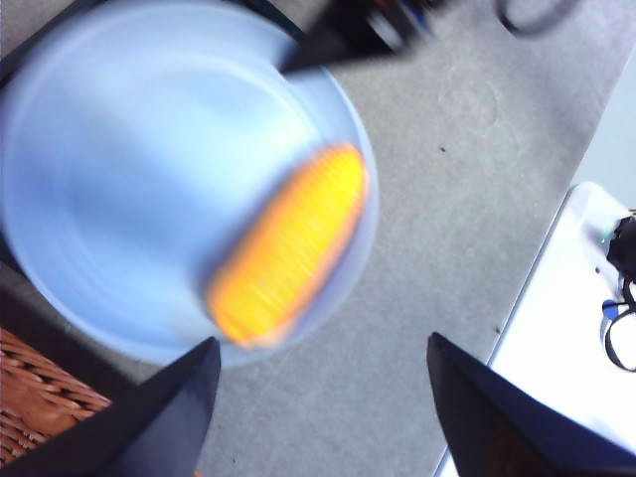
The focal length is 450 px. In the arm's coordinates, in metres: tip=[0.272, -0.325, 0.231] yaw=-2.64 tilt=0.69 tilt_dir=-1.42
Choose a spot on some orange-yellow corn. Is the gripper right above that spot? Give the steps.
Orange-yellow corn: pixel (281, 263)
Spot straight below the gripper: (249, 362)
Offset right in the picture ~ 0.012 m
Offset up in the picture ~ 0.059 m
Picture right, in the arm's axes = (cos(yaw), sin(yaw)) = (cos(-2.64), sin(-2.64)) = (-0.877, -0.481)
Picture up, in the arm's axes = (-sin(yaw), cos(yaw)) = (0.481, -0.877)
Move = offset right * picture right + offset up * picture up = 0.012 * (-0.877, -0.481) + 0.059 * (0.481, -0.877) = (0.018, -0.058) m
Target = tip + move = (0.272, -0.325) + (0.018, -0.058) = (0.290, -0.383) m
Length of the move = sqrt(0.018**2 + (-0.058)**2) = 0.061 m
Lined up (within 0.02 m)? 0.061 >= 0.02, so no
